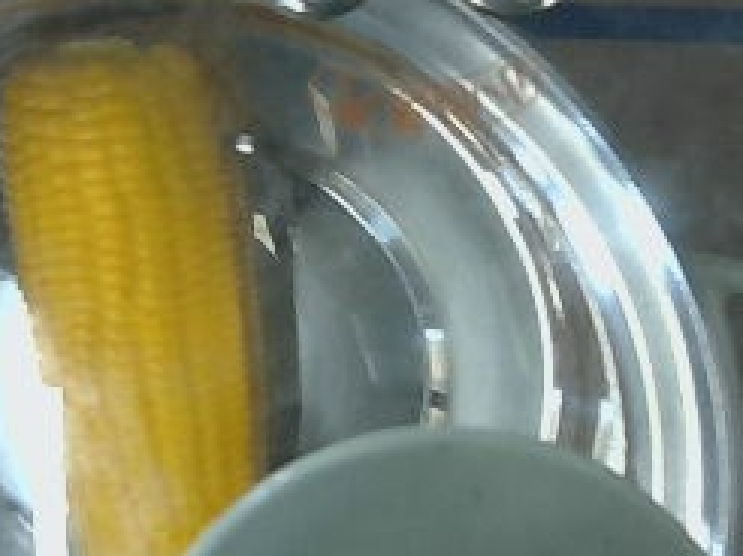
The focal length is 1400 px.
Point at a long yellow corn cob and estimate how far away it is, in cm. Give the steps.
Location: (122, 194)
Edges: (47, 366), (251, 323)
Size in pixels = √((251 - 47)² + (366 - 323)²) = 208 px
Real size ≈ 4.1 cm
Depth = focal length · real size / size in pixels = 1400 · 4.1 / 208 = 27.6 cm
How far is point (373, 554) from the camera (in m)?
0.151
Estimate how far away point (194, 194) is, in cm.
26.2
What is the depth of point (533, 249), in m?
0.288
